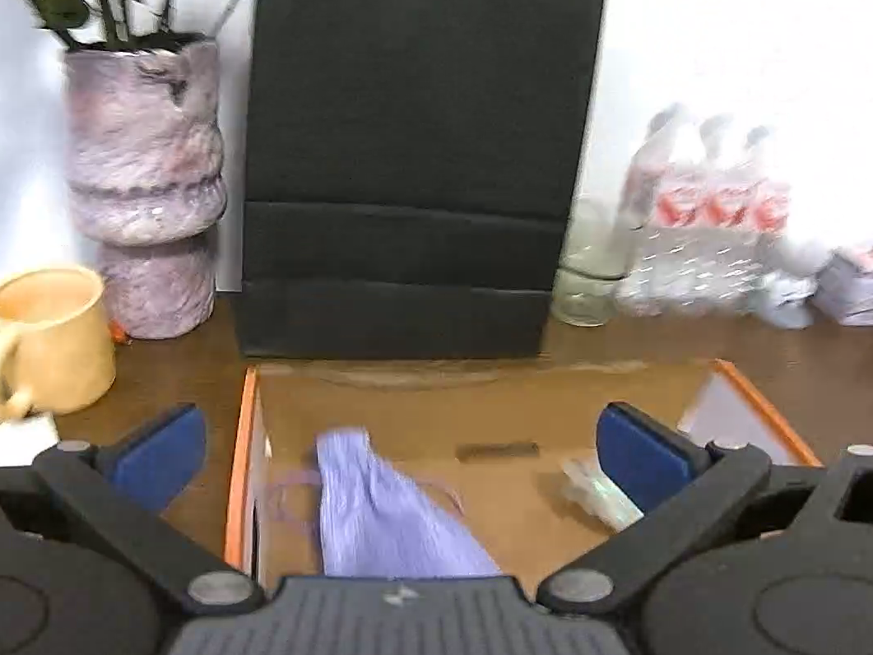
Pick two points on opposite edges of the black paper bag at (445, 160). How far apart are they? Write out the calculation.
Actual size ≈ 25.1 cm
Edges: (247, 139), (576, 174)
Size in pixels = sqrt((576 - 247)^2 + (174 - 139)^2) = 331 px
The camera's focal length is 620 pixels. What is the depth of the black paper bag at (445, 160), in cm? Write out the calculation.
Distance = focal length * actual size / size in pixels = 620 * 25.1 / 331 = 47.0 cm
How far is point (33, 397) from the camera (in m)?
0.37
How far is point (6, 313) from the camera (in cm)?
38.1
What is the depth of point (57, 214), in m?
0.55
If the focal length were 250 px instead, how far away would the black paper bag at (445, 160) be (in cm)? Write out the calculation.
Distance = focal length * actual size / size in pixels = 250 * 25.1 / 331 = 19.0 cm
